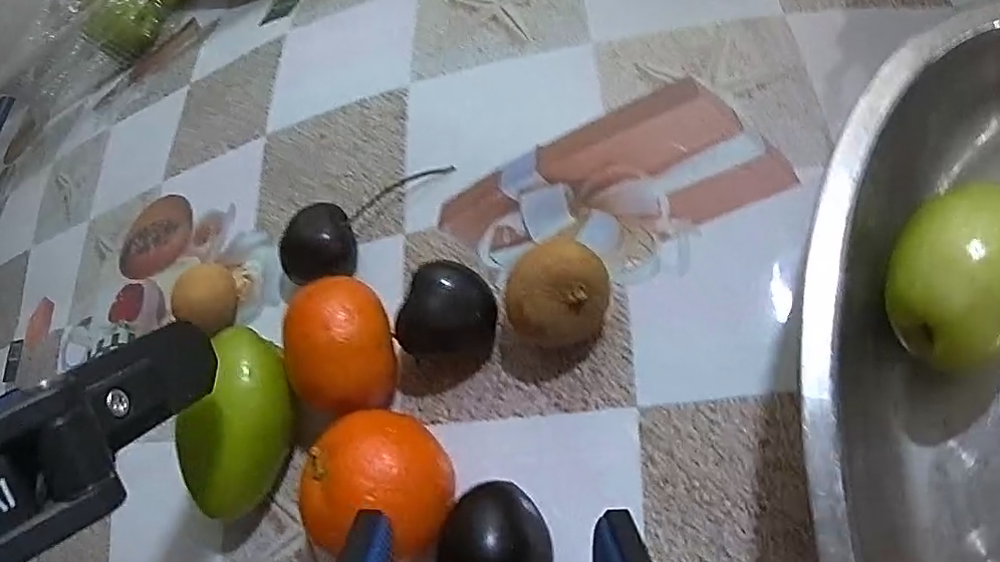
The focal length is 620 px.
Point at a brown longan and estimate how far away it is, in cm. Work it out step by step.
Pixel: (558, 294)
Edge pixels: (552, 238), (563, 349)
Size in pixels = √((563 - 552)² + (349 - 238)²) = 112 px
Actual size ≈ 2.7 cm
Depth = focal length × actual size / size in pixels = 620 × 2.7 / 112 = 14.9 cm
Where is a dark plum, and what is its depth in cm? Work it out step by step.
Pixel: (494, 541)
Edge pixels: (439, 540), (551, 540)
Size in pixels = 551 - 439 = 112 px
Actual size ≈ 2.5 cm
Depth = focal length × actual size / size in pixels = 620 × 2.5 / 112 = 13.8 cm
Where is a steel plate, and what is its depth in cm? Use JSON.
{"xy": [841, 381], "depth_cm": 10.7}
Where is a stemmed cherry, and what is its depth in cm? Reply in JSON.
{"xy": [315, 244], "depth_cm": 18.2}
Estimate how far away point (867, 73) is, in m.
0.147
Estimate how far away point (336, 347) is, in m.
0.152
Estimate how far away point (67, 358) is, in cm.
25.2
